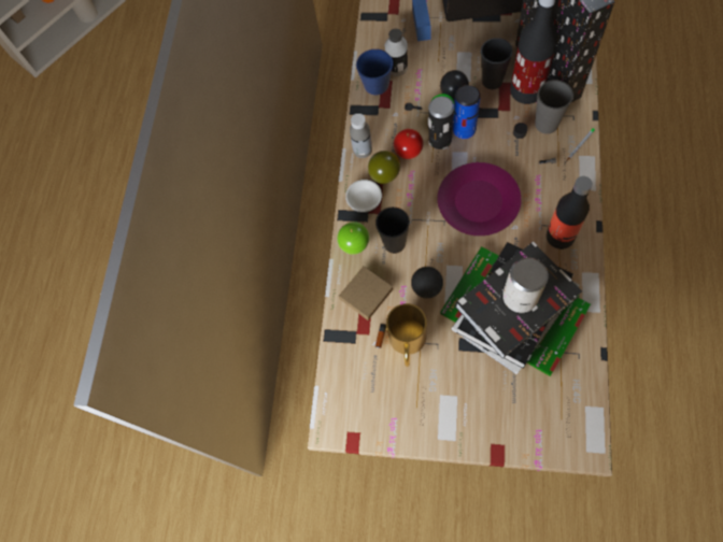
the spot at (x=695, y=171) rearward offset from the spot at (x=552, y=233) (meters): 0.9
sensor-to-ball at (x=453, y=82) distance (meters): 1.5
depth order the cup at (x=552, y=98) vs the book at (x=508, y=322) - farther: cup
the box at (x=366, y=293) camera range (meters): 1.4
